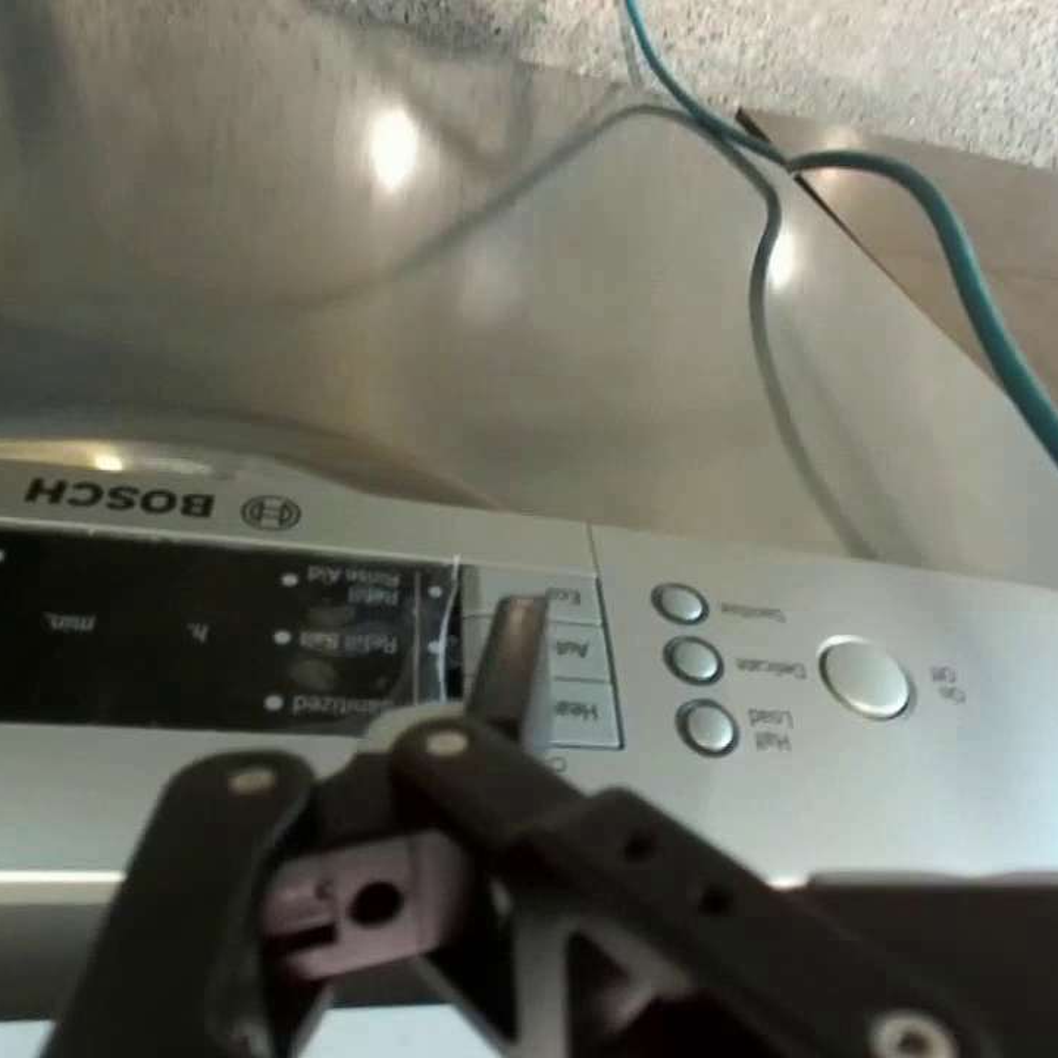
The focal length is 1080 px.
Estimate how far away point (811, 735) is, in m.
0.22
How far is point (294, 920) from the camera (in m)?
0.11
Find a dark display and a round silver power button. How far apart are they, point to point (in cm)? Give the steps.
Dark display: pixel (84, 617), depth ≈ 19.4 cm
Round silver power button: pixel (864, 676), depth ≈ 23.8 cm
Offset across the image ≈ 15.1 cm
Depth offset = 23.8 - 19.4 = 4.4 cm
Total distance = √(offset across the image² + depth offset²) = √(15.1² + 4.4²) = 15.7 cm
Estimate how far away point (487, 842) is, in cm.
9.7
